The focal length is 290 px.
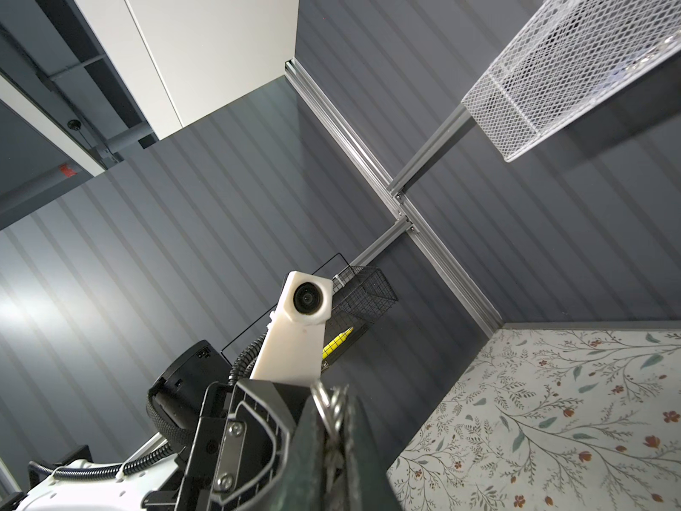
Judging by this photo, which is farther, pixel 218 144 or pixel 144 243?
pixel 218 144

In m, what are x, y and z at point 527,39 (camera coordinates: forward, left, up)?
(0.322, -0.211, 0.229)

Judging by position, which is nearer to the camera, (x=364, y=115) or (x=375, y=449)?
(x=375, y=449)

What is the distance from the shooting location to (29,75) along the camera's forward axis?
1.87 m

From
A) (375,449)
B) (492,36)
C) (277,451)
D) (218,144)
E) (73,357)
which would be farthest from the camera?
(218,144)

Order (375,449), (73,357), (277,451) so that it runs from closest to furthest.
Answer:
(375,449) < (277,451) < (73,357)

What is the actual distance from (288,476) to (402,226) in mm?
793

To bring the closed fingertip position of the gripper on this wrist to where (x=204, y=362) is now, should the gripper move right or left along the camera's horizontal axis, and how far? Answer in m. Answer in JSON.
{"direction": "left", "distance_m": 0.111}

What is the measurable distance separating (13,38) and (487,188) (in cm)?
282.1

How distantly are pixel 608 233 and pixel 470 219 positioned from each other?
25.6 centimetres

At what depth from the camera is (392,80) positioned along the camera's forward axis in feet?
2.10

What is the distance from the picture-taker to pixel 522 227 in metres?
0.60

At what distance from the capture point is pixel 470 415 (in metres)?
0.60

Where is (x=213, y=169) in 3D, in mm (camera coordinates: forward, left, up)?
(751, 339, 214)

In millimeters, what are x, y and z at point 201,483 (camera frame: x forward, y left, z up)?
(157, 76, -116)

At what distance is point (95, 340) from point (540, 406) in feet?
2.89

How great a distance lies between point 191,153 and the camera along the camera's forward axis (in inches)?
29.37

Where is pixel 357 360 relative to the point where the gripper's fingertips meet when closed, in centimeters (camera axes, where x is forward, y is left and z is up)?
(64.3, -4.5, -20.1)

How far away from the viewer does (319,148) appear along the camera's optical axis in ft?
2.77

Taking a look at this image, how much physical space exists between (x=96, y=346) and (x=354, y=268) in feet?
1.96

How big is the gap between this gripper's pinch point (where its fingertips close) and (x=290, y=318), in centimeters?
10.7

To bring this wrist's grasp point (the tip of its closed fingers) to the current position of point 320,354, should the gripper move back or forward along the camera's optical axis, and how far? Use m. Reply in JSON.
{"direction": "forward", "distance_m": 0.103}

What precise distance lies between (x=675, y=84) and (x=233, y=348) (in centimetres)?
82.1

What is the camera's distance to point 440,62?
0.53 m

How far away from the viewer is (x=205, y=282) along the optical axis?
0.69m

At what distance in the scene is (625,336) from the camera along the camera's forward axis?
49.5cm
